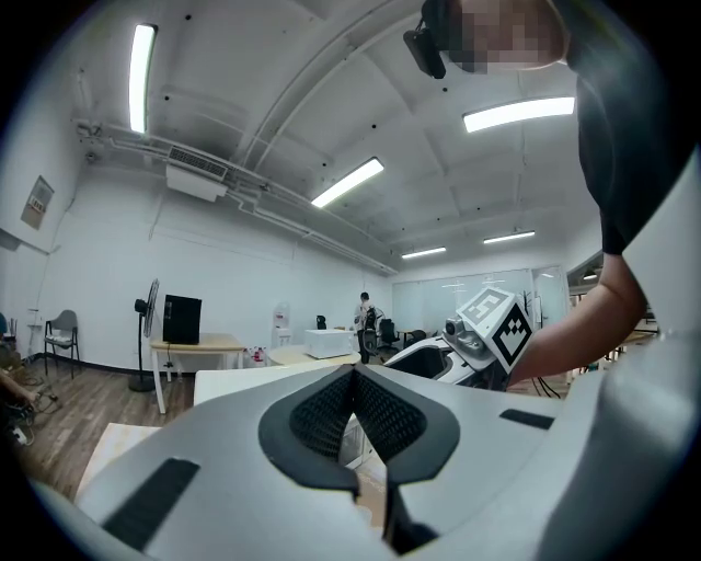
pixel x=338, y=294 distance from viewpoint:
4.13m.
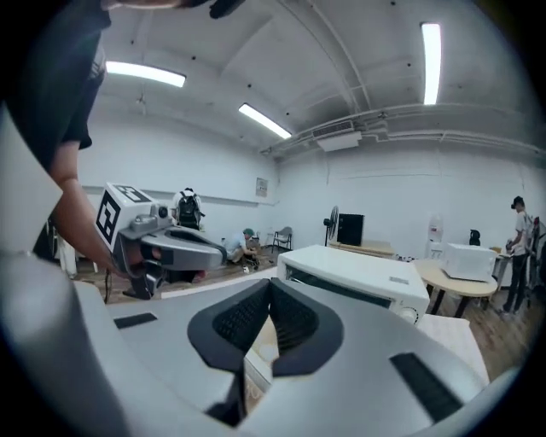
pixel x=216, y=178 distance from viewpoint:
2.94m.
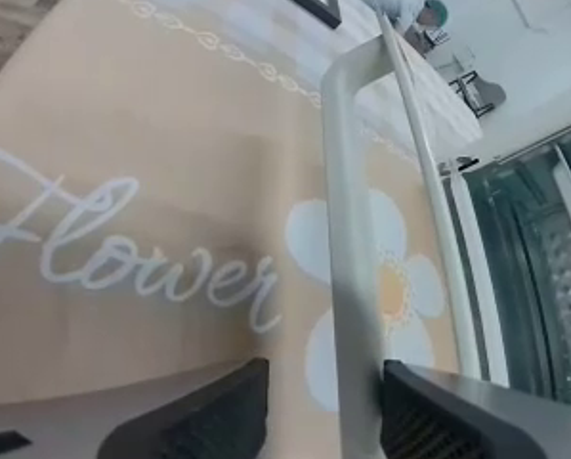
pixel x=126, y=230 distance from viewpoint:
0.12m.
